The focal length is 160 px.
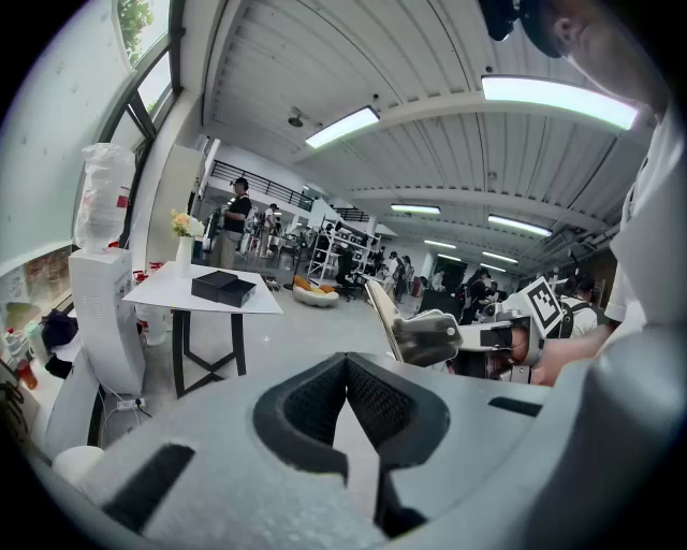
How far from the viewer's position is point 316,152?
254.7cm

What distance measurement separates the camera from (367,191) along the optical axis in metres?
4.074

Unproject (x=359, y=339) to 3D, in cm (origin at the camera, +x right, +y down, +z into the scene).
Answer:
(23.5, 96.3, 227.9)

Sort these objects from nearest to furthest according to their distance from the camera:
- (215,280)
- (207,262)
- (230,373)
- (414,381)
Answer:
(414,381), (215,280), (230,373), (207,262)

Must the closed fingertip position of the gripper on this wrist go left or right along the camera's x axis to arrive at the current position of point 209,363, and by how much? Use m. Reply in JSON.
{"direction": "left", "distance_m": 1.073}

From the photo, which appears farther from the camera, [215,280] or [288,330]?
[288,330]

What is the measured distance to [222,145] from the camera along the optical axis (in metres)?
4.742

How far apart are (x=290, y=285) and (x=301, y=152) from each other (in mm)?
2886

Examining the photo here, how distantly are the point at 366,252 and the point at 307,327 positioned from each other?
3412mm

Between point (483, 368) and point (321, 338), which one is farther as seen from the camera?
point (321, 338)

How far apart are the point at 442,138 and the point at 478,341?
101.46 inches

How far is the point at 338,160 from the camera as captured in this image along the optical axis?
116.31 inches

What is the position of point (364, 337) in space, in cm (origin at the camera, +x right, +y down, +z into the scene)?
(33.1, 98.1, 240.1)

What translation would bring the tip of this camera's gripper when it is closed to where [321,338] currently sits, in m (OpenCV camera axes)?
(-0.291, 0.794, 1.927)

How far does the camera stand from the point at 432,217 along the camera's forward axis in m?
4.407

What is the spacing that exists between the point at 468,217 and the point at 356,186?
3059mm

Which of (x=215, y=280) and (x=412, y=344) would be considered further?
(x=215, y=280)

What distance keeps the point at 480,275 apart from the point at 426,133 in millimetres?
2241

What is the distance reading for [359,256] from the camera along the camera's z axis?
16.463ft

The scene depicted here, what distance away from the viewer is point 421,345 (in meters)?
0.157

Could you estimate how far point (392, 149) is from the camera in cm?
216.2

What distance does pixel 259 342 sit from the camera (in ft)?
5.147

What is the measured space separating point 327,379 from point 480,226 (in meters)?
5.348

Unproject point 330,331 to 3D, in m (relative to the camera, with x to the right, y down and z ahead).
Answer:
(-0.189, 0.833, 2.292)

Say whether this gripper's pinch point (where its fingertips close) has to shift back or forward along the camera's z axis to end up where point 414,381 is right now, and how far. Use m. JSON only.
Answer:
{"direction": "back", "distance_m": 0.046}

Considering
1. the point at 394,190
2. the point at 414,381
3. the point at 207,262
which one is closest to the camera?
the point at 414,381

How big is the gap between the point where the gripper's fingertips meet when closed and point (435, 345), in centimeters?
10.4
